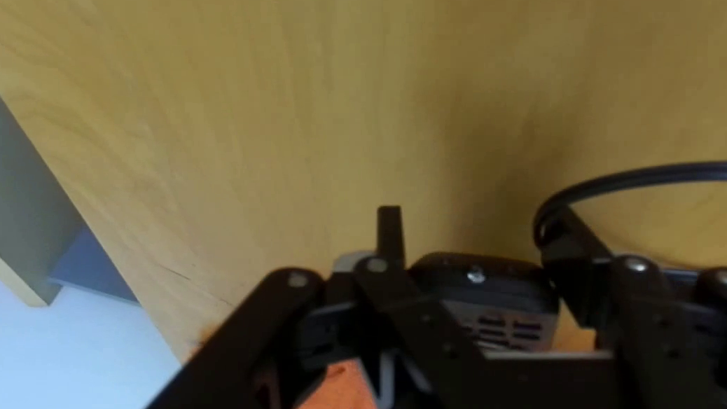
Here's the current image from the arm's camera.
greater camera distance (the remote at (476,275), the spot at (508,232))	The spot at (508,232).
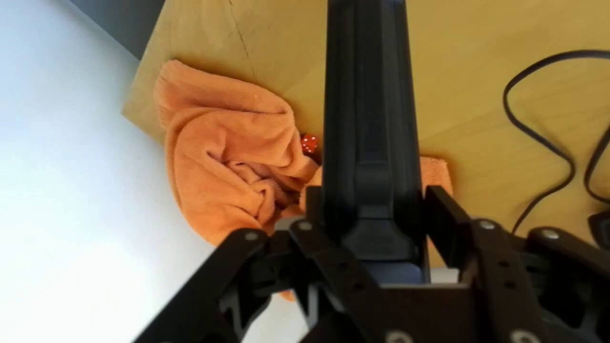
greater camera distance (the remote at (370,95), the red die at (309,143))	The red die.
